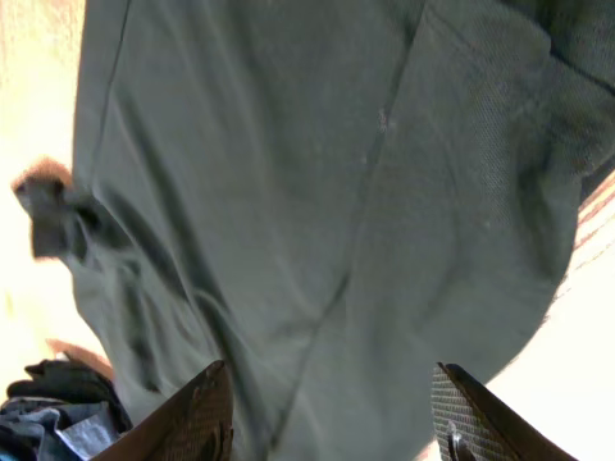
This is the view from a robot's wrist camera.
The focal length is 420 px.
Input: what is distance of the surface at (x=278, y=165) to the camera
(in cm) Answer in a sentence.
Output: From the viewpoint of this photo, the surface at (x=278, y=165) is 23.6 centimeters away.
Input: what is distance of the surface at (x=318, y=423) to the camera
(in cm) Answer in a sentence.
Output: From the viewpoint of this photo, the surface at (x=318, y=423) is 32.5 centimeters away.
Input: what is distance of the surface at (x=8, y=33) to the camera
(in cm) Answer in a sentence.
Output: From the viewpoint of this photo, the surface at (x=8, y=33) is 35.3 centimeters away.
